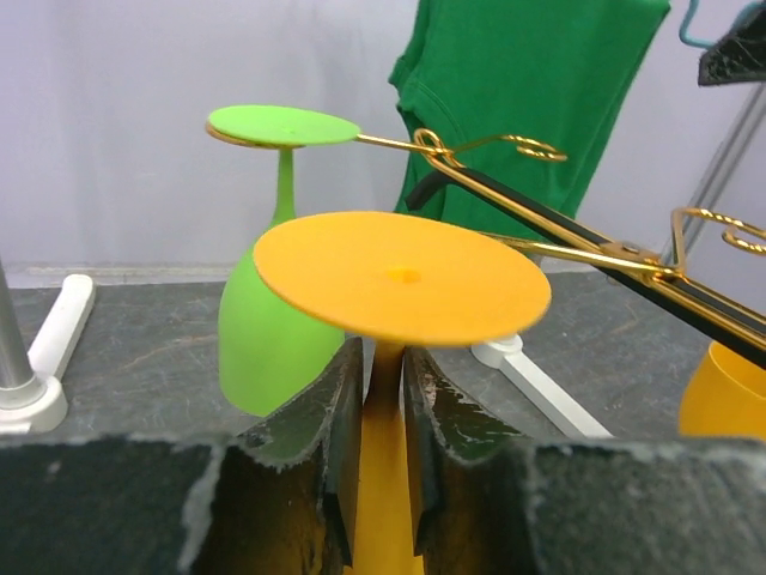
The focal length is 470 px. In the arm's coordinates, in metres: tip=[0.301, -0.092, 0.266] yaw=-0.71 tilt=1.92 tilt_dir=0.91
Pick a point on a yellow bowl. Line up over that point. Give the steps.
Yellow bowl: pixel (724, 398)
Where the gripper would land: (382, 347)
Offset right in the image ≈ 0.261 m
Offset up in the image ≈ 0.124 m (measured parallel to the ground, though from here the point appears below the landing spot)
Image right, in the arm's axes = (cos(yaw), sin(yaw)) = (cos(-0.71), sin(-0.71)) = (0.758, -0.652)
Image up, in the arm's axes = (-sin(yaw), cos(yaw)) = (0.652, 0.758)
Move = offset right × image right + offset up × image up = 0.261 × (0.758, -0.652) + 0.124 × (0.652, 0.758) = (0.279, -0.076) m
Target = tip + move = (0.301, -0.092) + (0.279, -0.076) = (0.580, -0.168) m
Distance to move = √(0.279² + (-0.076)²) = 0.289 m
Lined up before the move (within 0.02 m)? 0.289 ≥ 0.02, so no
